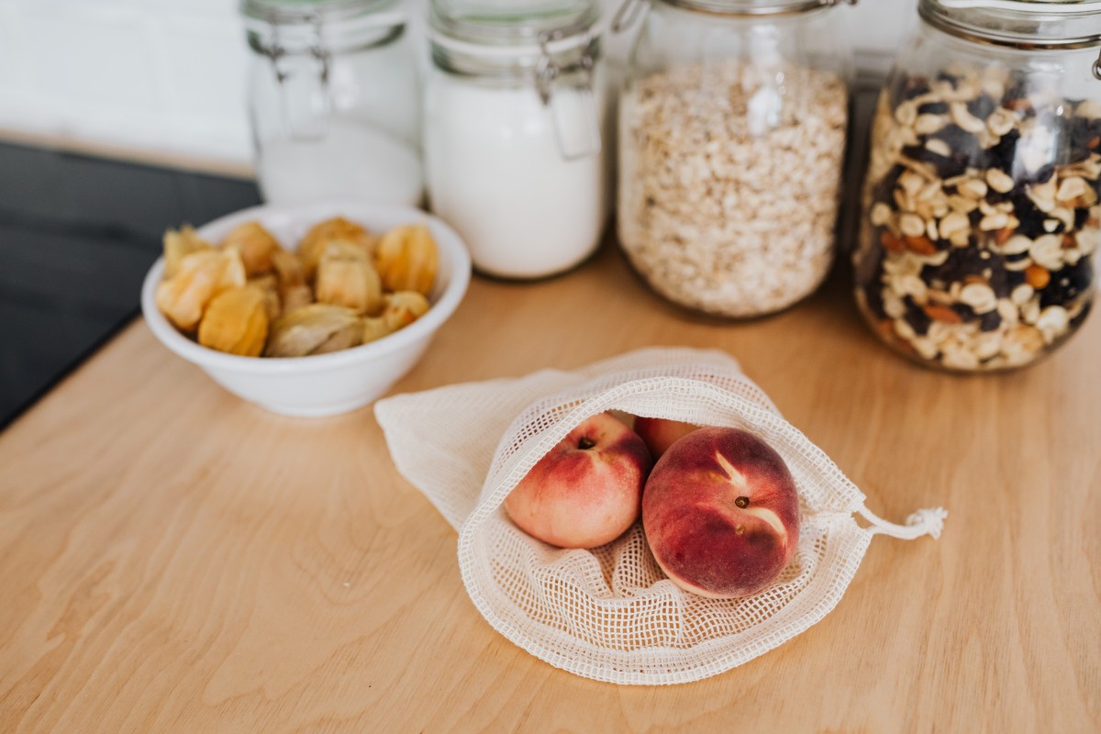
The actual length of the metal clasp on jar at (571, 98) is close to 7 cm.
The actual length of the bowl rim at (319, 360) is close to 17 cm.
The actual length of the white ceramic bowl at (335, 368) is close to 15 cm.
